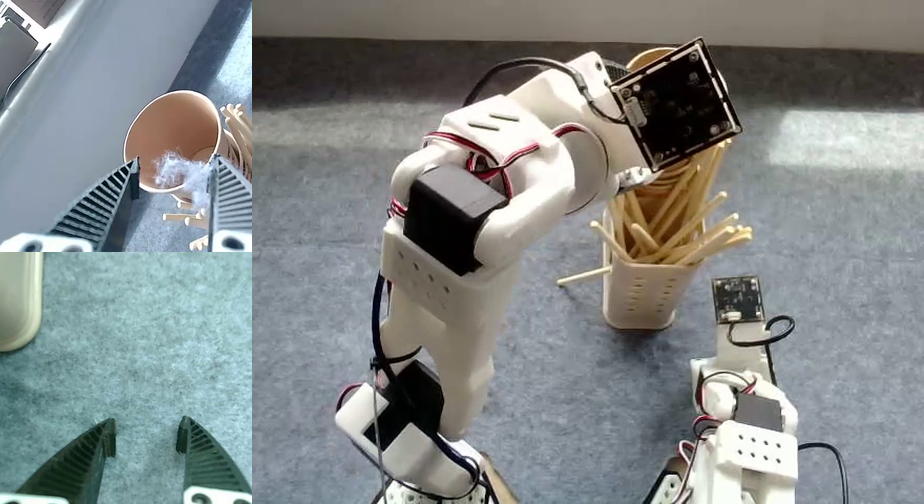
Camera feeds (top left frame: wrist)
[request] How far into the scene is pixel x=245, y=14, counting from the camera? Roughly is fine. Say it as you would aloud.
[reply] Fifty-two centimetres
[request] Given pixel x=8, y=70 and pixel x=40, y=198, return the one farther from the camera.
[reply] Pixel x=40, y=198
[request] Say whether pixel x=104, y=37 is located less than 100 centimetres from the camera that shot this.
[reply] Yep
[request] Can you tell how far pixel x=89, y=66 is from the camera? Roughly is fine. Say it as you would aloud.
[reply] Forty-four centimetres
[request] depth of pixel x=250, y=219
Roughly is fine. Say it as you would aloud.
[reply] Eight centimetres
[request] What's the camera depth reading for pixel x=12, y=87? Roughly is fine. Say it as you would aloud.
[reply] Thirty-eight centimetres
